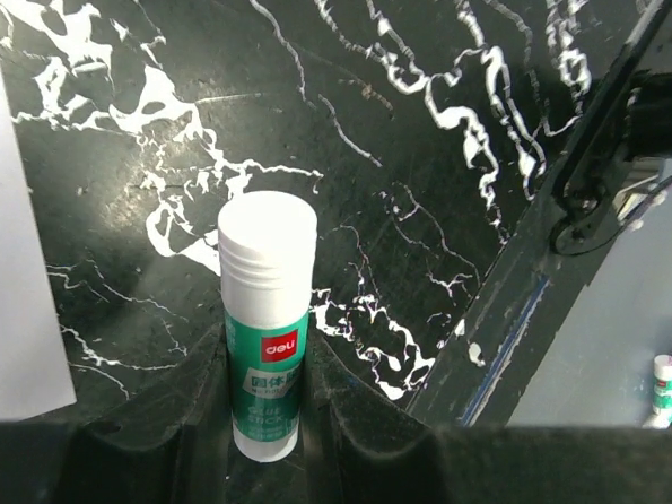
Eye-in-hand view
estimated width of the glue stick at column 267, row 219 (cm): 1.9
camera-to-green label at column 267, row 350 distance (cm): 11.3
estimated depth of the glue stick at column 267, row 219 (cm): 9.8
